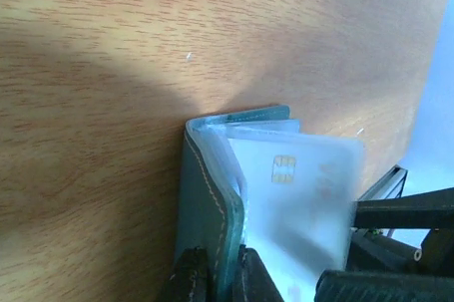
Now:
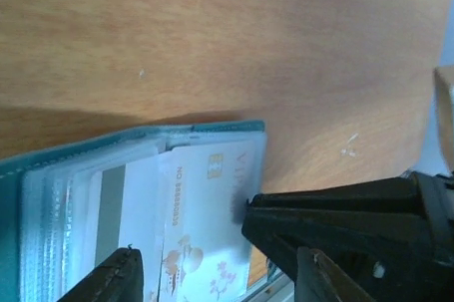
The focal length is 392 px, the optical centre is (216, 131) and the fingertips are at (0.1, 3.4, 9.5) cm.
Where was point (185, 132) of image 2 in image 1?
[222, 122]
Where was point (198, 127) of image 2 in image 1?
[233, 115]
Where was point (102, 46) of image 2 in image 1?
[154, 21]
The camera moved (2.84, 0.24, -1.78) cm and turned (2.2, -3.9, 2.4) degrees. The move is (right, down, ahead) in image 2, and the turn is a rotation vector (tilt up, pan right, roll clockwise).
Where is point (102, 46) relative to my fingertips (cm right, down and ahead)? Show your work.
Match in image 1: (154, 21)
Lens distortion: small
Corrected for the turn = (154, 21) rotated by (-2.2, 3.9, -2.4) degrees = (177, 40)
Disparity in x = 177 - 102 = 75 px
Pixels from centre = 177 - 216 = -39 px
Depth = (focal length × move right - pixels from centre × move ahead) / disparity = (392 × 2.84 - (-39) × (-1.78)) / 75 = (1113.28 - 69.42) / 75 = 1043.86 / 75 = 13.9 cm
Right of the camera = (x - centre x) × depth / focal length = (102 - 216) × 13.9 / 392 = -4.0 cm
Down from the camera = (y - centre y) × depth / focal length = (46 - 131) × 13.9 / 392 = -3.0 cm
Offset = (right, down, depth) - fingertips = (-4.0, -3.0, 13.9) - (0.1, 3.4, 9.5) = (-4.1, -6.4, 4.4) cm
Between the fingers? no
